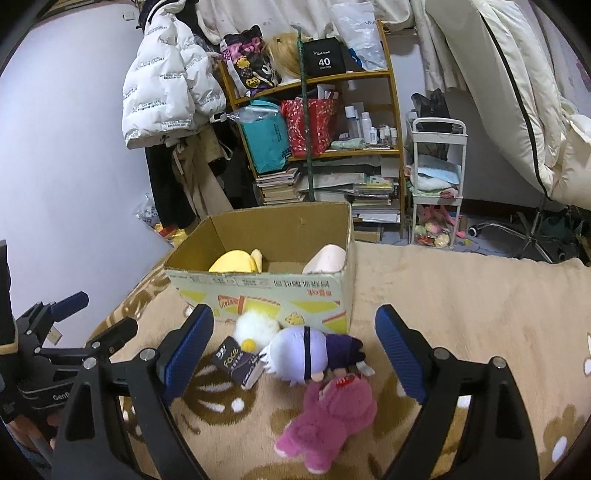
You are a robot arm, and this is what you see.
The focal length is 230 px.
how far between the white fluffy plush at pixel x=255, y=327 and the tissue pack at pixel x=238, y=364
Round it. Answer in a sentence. In the real scene, the white fluffy plush at pixel x=255, y=327 and the tissue pack at pixel x=238, y=364 are separated by 5 cm, point to point.
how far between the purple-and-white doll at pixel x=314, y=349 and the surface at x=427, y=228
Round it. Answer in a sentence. In the real scene, the purple-and-white doll at pixel x=314, y=349 and the surface at x=427, y=228 are separated by 87 cm, point to point.
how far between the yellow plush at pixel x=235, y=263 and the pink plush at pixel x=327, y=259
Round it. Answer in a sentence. In the real scene, the yellow plush at pixel x=235, y=263 and the pink plush at pixel x=327, y=259 are separated by 15 cm, point to point.
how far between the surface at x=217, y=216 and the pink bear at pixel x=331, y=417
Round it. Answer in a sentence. In the real scene, the surface at x=217, y=216 and the pink bear at pixel x=331, y=417 are separated by 34 cm, point to point.
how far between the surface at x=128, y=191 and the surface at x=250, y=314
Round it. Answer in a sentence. In the real scene, the surface at x=128, y=191 and the surface at x=250, y=314 are separated by 116 cm, point to point.
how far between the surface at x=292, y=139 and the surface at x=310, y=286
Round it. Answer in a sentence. In the real scene, the surface at x=292, y=139 and the surface at x=310, y=286 are separated by 83 cm, point to point.
